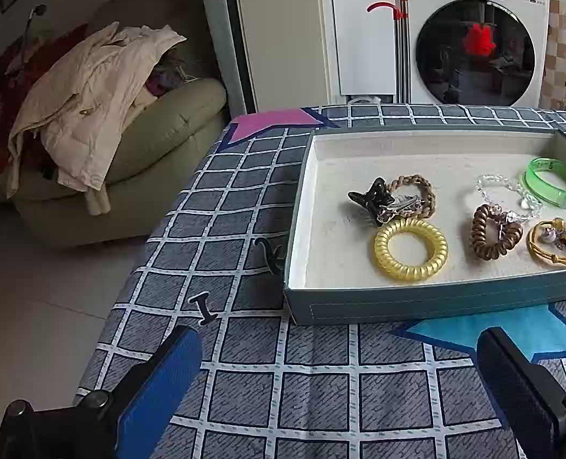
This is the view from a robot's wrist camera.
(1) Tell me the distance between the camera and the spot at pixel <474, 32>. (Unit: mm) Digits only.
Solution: 923
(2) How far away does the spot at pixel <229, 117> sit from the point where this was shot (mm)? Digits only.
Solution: 1174
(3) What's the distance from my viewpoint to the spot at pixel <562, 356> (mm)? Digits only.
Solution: 133
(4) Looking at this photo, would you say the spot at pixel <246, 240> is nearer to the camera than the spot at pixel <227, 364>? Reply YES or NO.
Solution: NO
